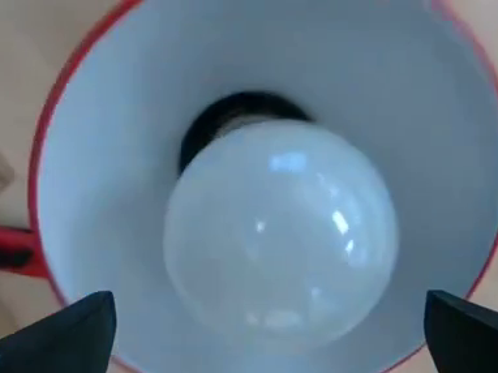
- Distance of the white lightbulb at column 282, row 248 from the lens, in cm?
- 10.0 cm
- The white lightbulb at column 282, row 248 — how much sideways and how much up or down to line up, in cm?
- right 0.2 cm / up 1.8 cm
